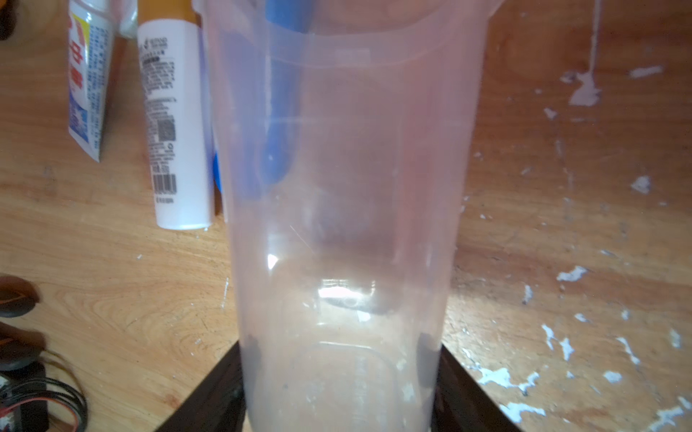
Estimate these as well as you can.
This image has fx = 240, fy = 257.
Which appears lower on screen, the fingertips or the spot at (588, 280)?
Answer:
the fingertips
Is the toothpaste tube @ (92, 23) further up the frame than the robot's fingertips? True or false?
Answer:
true
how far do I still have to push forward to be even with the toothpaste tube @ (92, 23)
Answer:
12.3 centimetres
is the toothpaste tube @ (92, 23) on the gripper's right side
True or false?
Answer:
false
